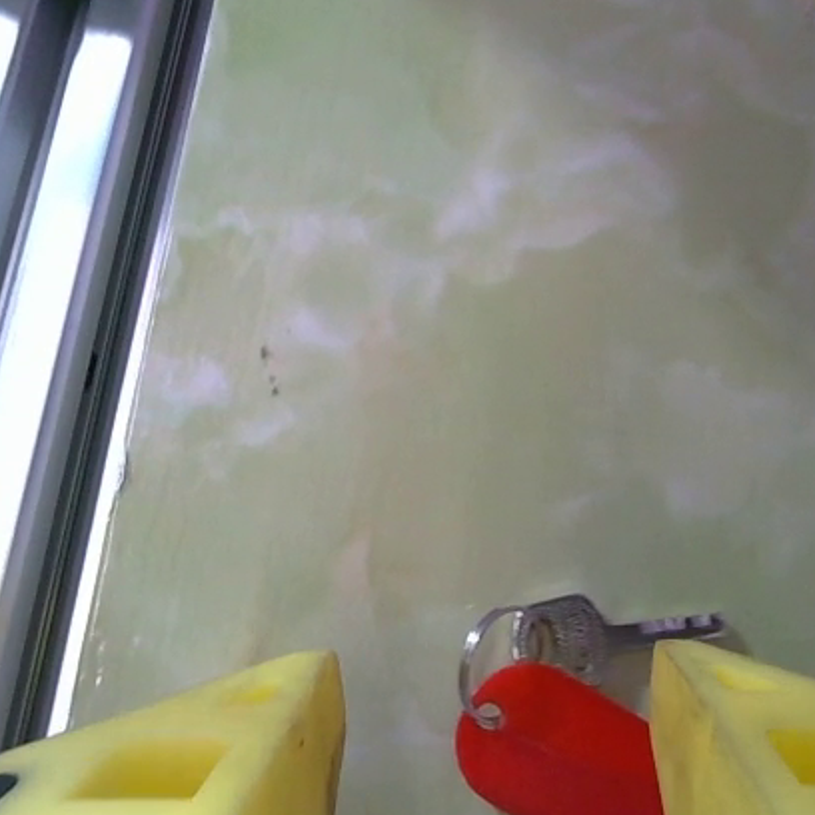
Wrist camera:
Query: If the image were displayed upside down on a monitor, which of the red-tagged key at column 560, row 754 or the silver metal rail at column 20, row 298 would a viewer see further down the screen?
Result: the silver metal rail
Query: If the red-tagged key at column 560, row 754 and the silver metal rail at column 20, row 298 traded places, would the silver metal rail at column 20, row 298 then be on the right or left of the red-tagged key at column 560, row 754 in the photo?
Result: right
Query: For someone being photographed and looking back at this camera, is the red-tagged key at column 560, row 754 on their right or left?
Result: left
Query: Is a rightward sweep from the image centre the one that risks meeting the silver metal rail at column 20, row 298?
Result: no
